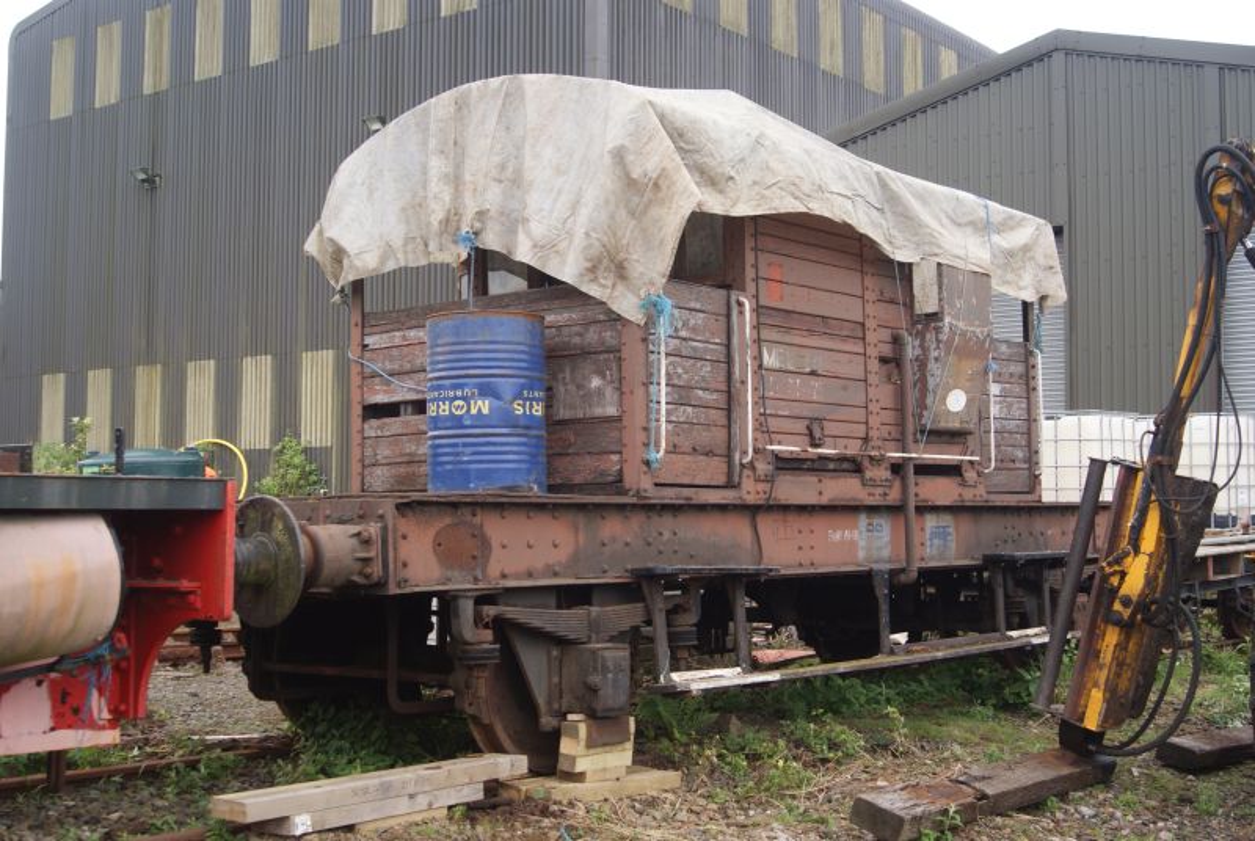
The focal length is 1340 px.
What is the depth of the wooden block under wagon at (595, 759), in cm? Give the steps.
Opposite edges: (557, 766), (632, 759)
True size: about 37.9 cm
Apparent size = sqrt((632 - 557)^2 + (766 - 759)^2) = 75 px
Distance = focal length * true size / apparent size = 1340 * 37.9 / 75 = 677.1 cm
